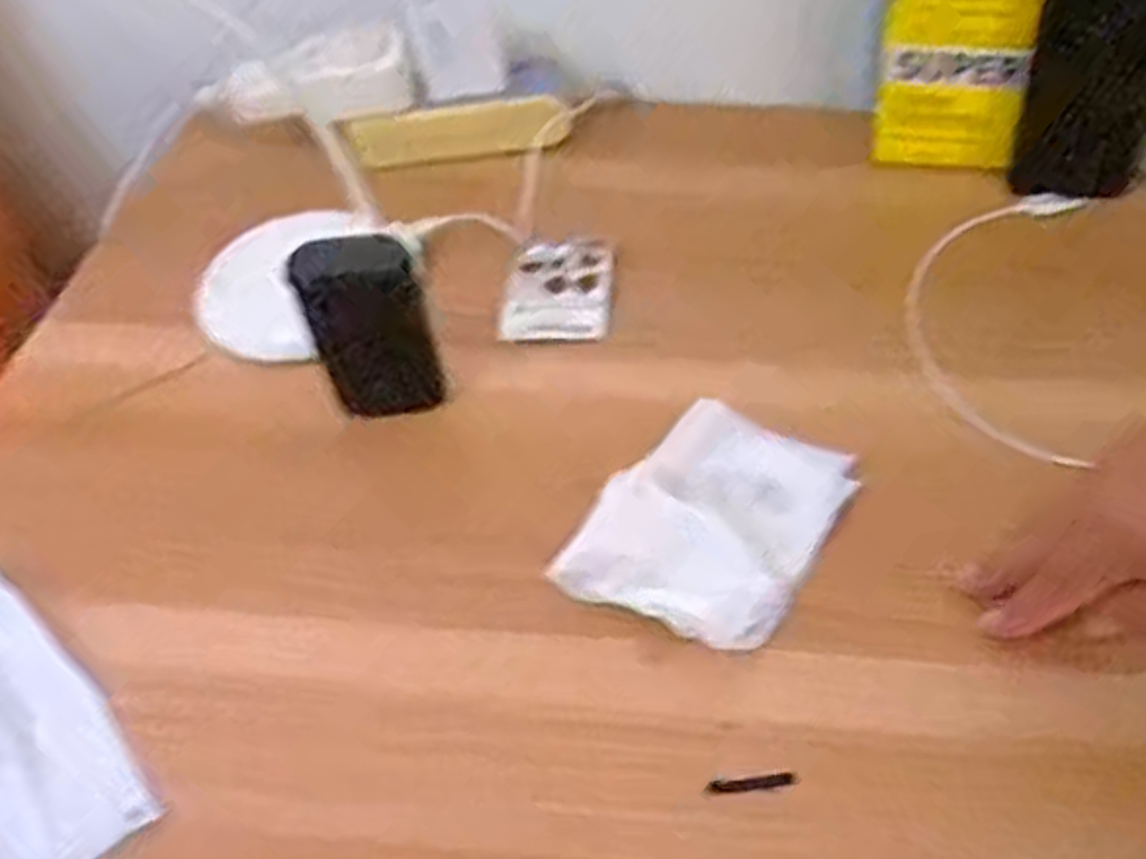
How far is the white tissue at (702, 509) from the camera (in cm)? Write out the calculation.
Edge pixels: (761, 426), (649, 620)
Physical size: about 9.9 cm
Size in the image = sqrt((761 - 649)^2 + (620 - 426)^2) = 224 px
Focal length: about 1100 px
Distance from the camera = focal length * physical size / size in the image = 1100 * 9.9 / 224 = 48.6 cm
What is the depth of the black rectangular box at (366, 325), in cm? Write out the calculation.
Edge pixels: (343, 235), (387, 417)
Physical size: about 8.8 cm
Size in the image = sqrt((387 - 343)^2 + (417 - 235)^2) = 187 px
Distance from the camera = focal length * physical size / size in the image = 1100 * 8.8 / 187 = 51.8 cm
